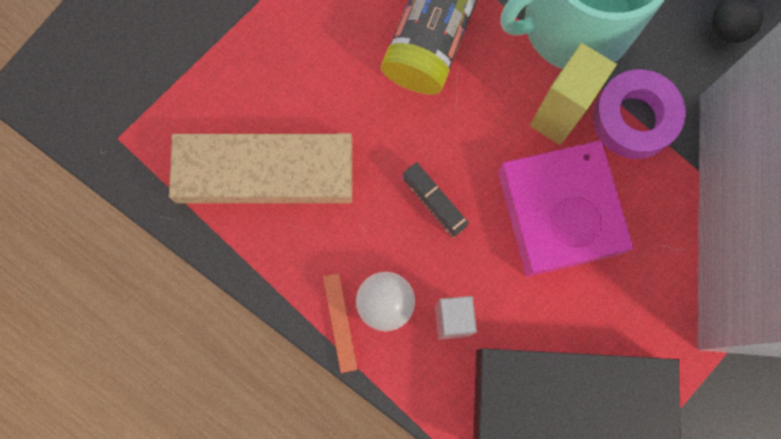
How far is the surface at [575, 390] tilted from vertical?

90 degrees

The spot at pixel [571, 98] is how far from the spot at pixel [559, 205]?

8 cm

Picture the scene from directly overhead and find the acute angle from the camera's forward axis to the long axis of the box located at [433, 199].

40 degrees

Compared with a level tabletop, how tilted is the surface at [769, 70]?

90 degrees

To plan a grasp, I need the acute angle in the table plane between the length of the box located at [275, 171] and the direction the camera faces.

89 degrees

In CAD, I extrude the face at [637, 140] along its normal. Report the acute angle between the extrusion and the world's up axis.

0 degrees

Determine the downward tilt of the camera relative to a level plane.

79 degrees

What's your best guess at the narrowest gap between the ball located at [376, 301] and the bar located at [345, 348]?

1 cm

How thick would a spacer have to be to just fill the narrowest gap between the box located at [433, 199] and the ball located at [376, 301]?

5 cm

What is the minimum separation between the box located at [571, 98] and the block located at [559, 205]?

1 cm

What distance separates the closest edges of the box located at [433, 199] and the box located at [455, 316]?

5 cm

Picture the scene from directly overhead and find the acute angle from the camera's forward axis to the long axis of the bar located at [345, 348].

12 degrees

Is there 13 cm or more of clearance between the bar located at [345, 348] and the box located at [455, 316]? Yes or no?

No

